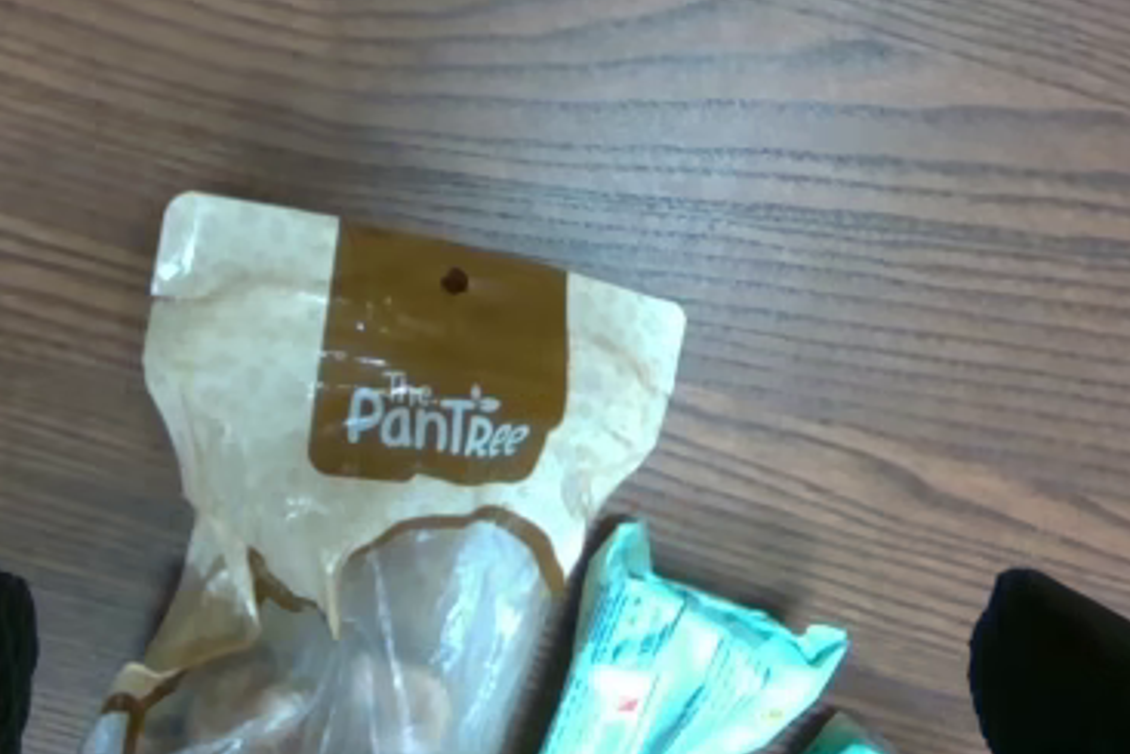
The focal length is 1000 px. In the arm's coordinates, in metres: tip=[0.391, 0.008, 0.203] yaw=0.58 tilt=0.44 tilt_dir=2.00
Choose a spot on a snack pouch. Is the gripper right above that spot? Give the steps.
Snack pouch: at (411, 383)
Spot straight below the gripper: (442, 383)
Offset right in the image: about -0.008 m
Offset up in the image: about 0.000 m
Image right, in the arm's axes = (cos(yaw), sin(yaw)) = (cos(0.58), sin(0.58)) = (0.836, 0.548)
Image up, in the arm's axes = (-sin(yaw), cos(yaw)) = (-0.548, 0.836)
Move = offset right * image right + offset up * image up = -0.008 * (0.836, 0.548) + 0.000 * (-0.548, 0.836) = (-0.007, -0.004) m
Target = tip + move = (0.391, 0.008) + (-0.007, -0.004) = (0.384, 0.004) m
Length of the move = sqrt((-0.007)^2 + (-0.004)^2) = 0.008 m
Lined up (within 0.02 m)? 0.008 < 0.02, so yes
